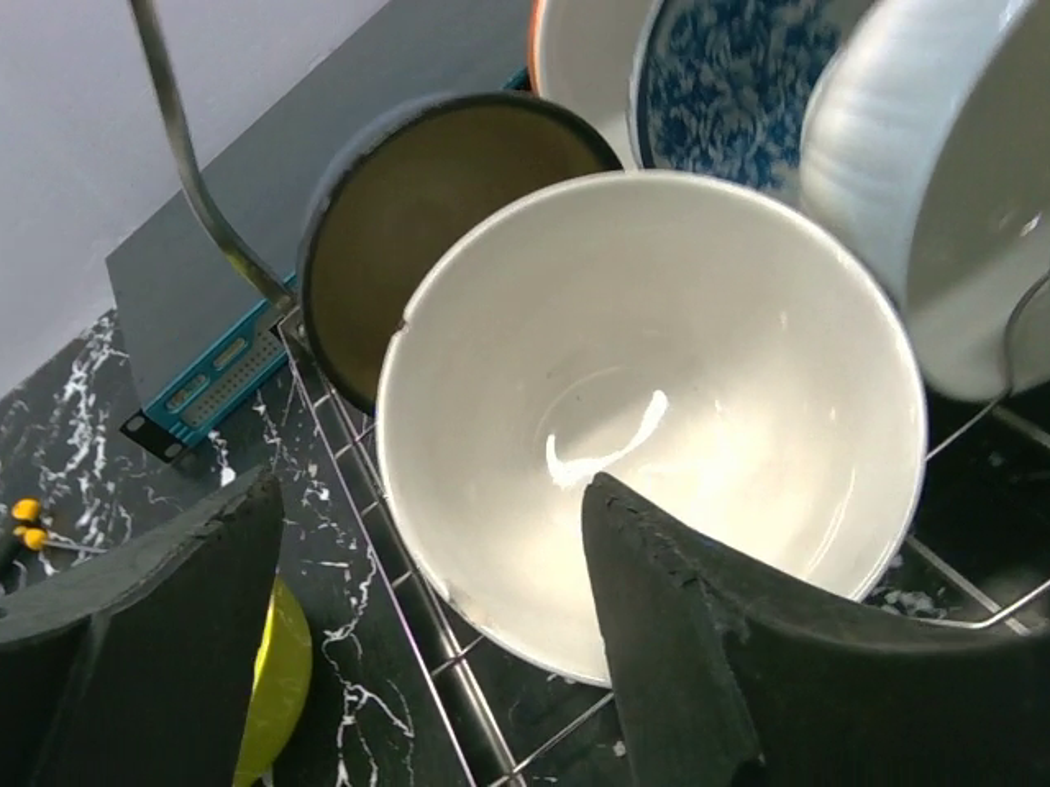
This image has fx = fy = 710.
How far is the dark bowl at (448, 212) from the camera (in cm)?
23.0
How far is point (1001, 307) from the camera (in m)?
0.18
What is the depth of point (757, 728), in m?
0.07
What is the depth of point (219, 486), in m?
0.43
